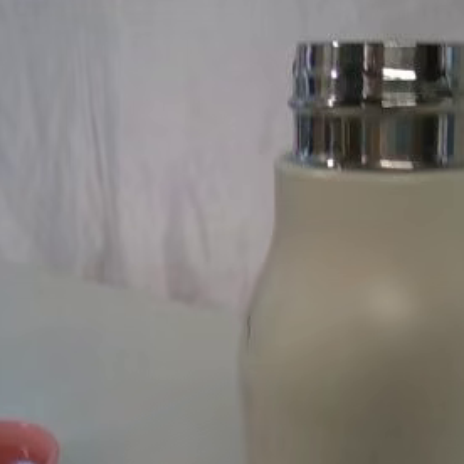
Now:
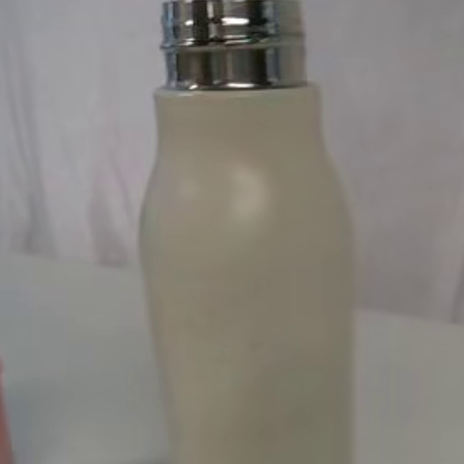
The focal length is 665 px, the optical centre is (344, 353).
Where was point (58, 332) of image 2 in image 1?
[124, 377]
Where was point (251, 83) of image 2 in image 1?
[413, 162]
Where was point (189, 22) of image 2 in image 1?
[333, 74]
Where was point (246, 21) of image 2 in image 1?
[414, 74]
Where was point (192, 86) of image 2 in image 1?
[330, 162]
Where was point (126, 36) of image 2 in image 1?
[215, 63]
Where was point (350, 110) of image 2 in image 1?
hidden
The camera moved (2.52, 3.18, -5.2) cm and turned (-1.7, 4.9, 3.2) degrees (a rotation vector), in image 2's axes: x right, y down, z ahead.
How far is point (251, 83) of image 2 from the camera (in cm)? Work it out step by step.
Match in image 1: (413, 162)
Lens distortion: small
With the camera's turn undone = (413, 162) rotated by (1.7, -4.9, -3.2) degrees = (345, 139)
Disparity in x = 345 − 251 = 94 px
Pixels from centre = 345 − 344 = 1 px
Depth = (focal length × move right − pixels from centre × move ahead) ÷ disparity = (665 × 2.52 − 1 × (-5.2)) ÷ 94 = (1675.8 − (-5.2)) ÷ 94 = 1681 ÷ 94 = 17.9 cm
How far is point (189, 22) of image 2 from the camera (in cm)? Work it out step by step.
Match in image 1: (333, 74)
Lens distortion: small
With the camera's turn undone = (333, 74) rotated by (1.7, -4.9, -3.2) degrees = (259, 51)
Disparity in x = 259 − 189 = 70 px
Pixels from centre = 259 − 344 = -85 px
Depth = (focal length × move right − pixels from centre × move ahead) ÷ disparity = (665 × 2.52 − (-85) × (-5.2)) ÷ 70 = (1675.8 − 442) ÷ 70 = 1233.8 ÷ 70 = 17.6 cm
